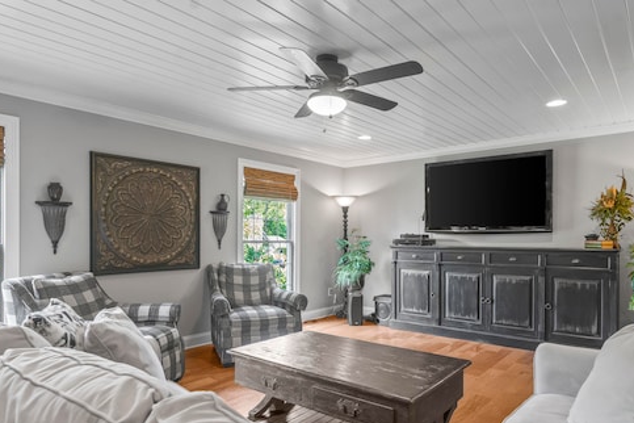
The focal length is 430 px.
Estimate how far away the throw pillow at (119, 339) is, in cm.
144.3
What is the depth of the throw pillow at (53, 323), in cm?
157.0
